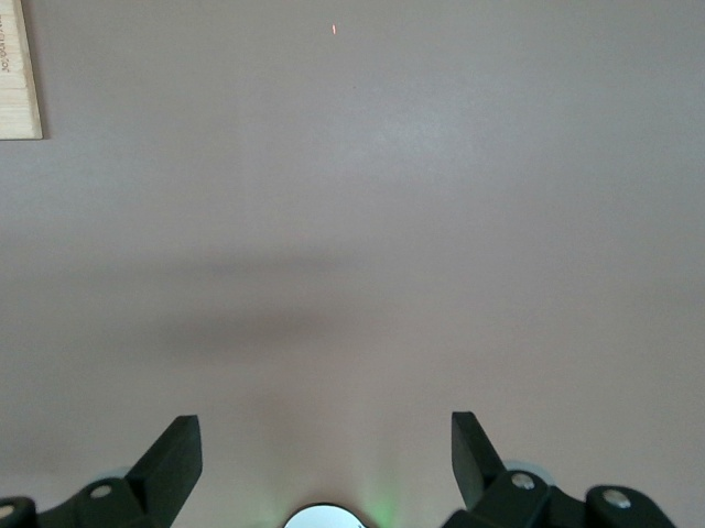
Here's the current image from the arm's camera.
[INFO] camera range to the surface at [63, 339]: 65 centimeters.
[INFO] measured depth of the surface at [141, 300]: 64 centimeters.
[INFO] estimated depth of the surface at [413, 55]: 58 centimeters.
